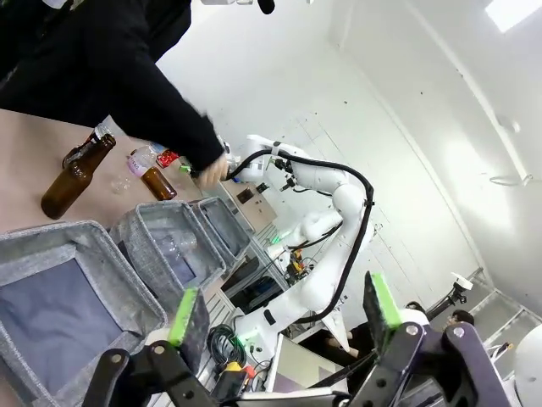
Operator: Is the separation between the surface at (290, 276) and the camera under 4.3m? Reply YES or NO.
Robot: YES
Operator: Is the separation between the surface at (455, 235) and the camera under 1m? Reply YES or NO.
Robot: NO
Operator: Is the separation between the surface at (432, 279) and the camera under 2m? Reply YES or NO.
Robot: NO
Operator: Is the separation between the surface at (264, 219) and the camera under 2m? Reply YES or NO.
Robot: NO
Operator: Is the separation between the surface at (300, 356) and the camera under 1.8m? Reply YES or NO.
Robot: YES
Operator: Is the separation between the surface at (295, 253) and the camera under 2m? Reply YES or NO.
Robot: NO
Operator: Where along the depth axis is the surface at (257, 158), counting from the camera? A rough figure will do. Reply in plain English.
Robot: From the lens, the surface at (257, 158) is about 1.1m away.
Operator: how far away is the surface at (455, 235) from the surface at (264, 219)
A rough figure will do. Reply in plain English.
Robot: The distance of the surface at (264, 219) from the surface at (455, 235) is about 2.3m.
